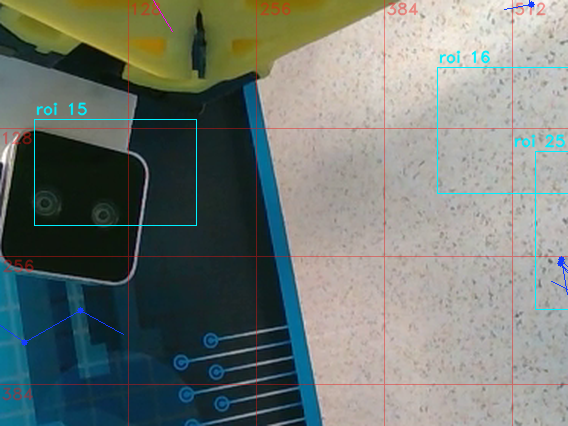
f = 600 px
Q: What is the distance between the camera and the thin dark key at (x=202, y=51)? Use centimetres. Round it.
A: 8 centimeters
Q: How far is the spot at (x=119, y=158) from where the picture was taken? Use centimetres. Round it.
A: 18 centimeters
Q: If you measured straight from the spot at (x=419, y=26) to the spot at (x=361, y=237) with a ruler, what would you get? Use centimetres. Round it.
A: 18 centimeters
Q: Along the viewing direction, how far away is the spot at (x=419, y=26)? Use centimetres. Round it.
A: 43 centimeters
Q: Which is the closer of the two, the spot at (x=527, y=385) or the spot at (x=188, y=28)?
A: the spot at (x=188, y=28)
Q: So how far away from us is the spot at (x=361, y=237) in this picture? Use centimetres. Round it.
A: 53 centimeters
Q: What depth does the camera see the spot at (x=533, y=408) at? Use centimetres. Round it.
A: 37 centimeters
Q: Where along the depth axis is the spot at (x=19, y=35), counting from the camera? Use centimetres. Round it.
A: 14 centimeters
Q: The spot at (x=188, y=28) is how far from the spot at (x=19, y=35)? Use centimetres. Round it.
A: 9 centimeters
